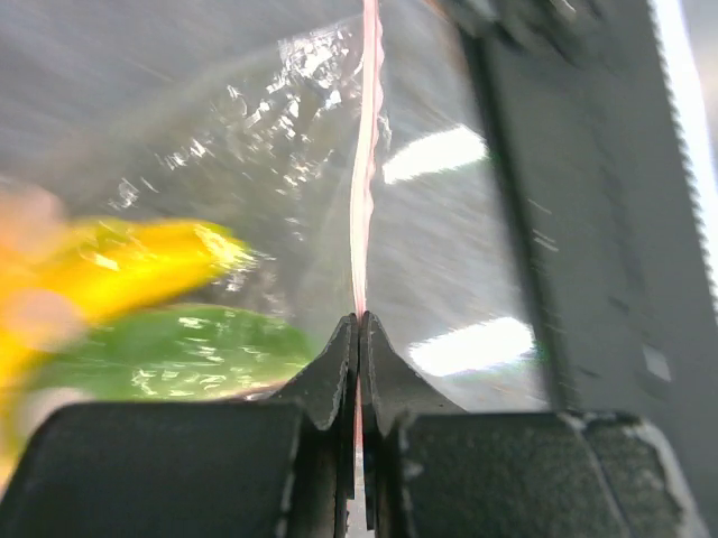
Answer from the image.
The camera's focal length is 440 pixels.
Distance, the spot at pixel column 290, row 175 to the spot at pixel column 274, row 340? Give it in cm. 10.9 cm
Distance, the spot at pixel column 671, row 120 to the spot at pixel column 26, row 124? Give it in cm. 41.8 cm
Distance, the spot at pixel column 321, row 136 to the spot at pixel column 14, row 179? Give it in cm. 19.8 cm
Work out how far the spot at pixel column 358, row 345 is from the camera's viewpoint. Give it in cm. 11.6 cm
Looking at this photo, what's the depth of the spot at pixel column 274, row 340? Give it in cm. 23.9 cm
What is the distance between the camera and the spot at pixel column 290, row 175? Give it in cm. 28.4 cm
